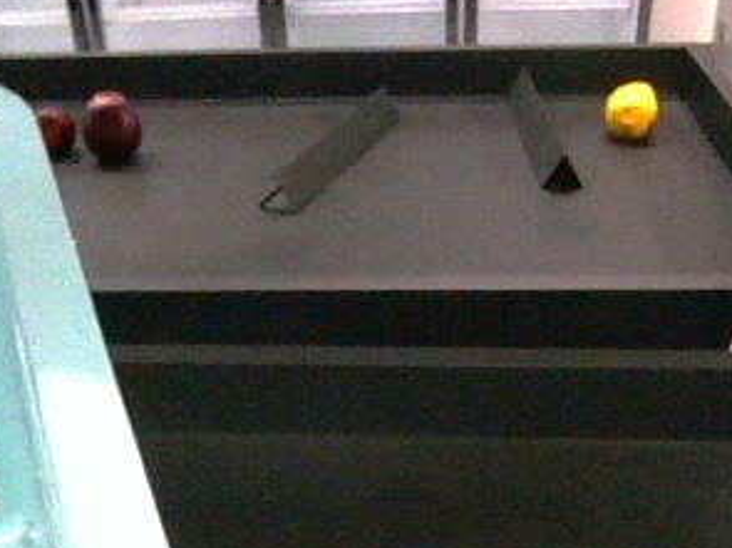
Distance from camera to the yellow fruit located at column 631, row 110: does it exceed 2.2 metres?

Nope

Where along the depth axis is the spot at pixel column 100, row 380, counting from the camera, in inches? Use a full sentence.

Measured from the camera, the spot at pixel column 100, row 380 is 8.2 inches away.

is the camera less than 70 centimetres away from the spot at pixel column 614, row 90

Nope

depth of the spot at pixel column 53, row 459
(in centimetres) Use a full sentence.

In this image, the depth of the spot at pixel column 53, row 459 is roughly 19.4 centimetres.

